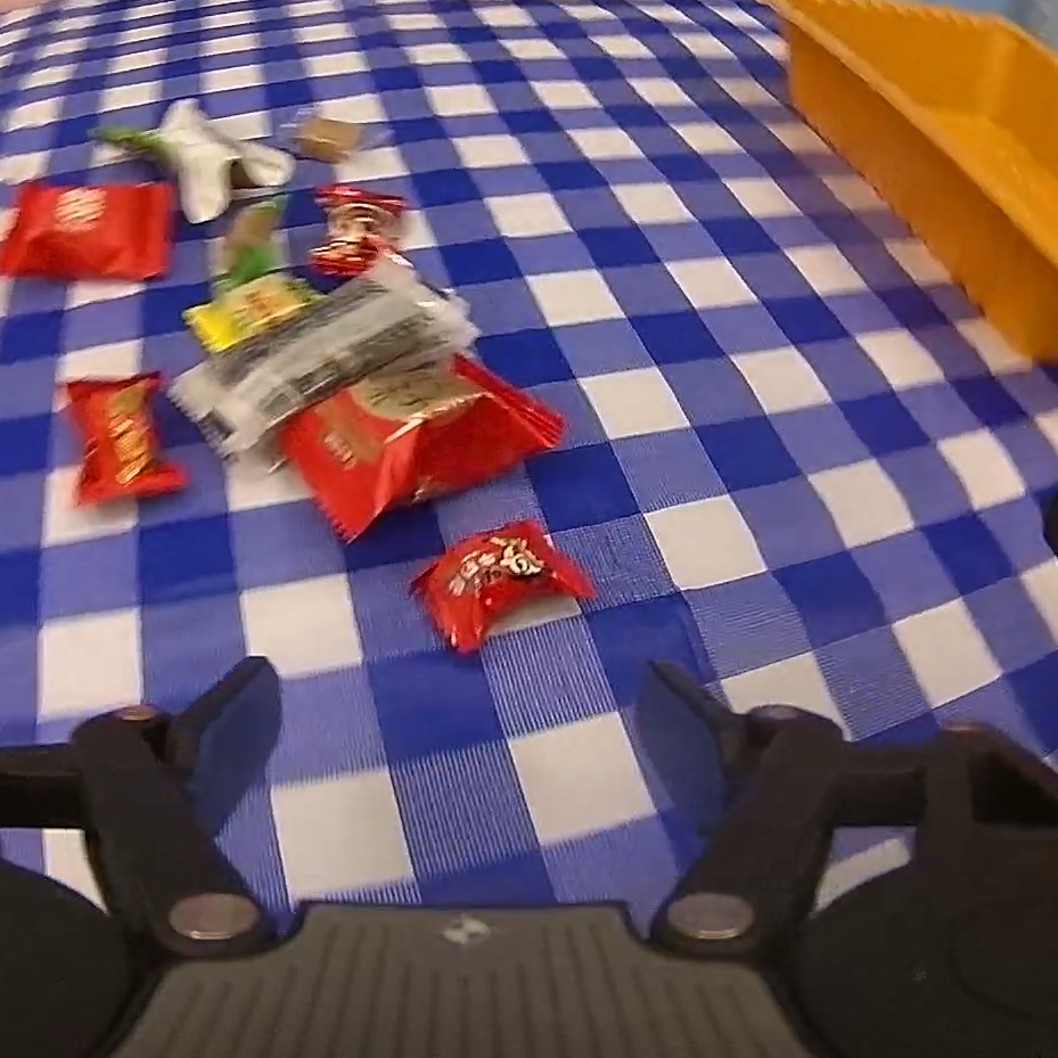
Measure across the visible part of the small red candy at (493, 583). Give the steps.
True size ≈ 3.7 cm
Edges: (428, 614), (562, 552)
Apparent size = √((562 − 428)² + (614 − 552)²) = 148 px
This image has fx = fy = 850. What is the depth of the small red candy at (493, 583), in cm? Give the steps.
Depth = focal length × true size ÷ apparent size = 850 × 3.7 ÷ 148 = 21.2 cm
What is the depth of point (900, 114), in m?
0.30
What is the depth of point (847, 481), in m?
0.24
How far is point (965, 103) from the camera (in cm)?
43.2
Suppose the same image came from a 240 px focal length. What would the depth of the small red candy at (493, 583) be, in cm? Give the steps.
Depth = focal length × true size ÷ apparent size = 240 × 3.7 ÷ 148 = 6.0 cm
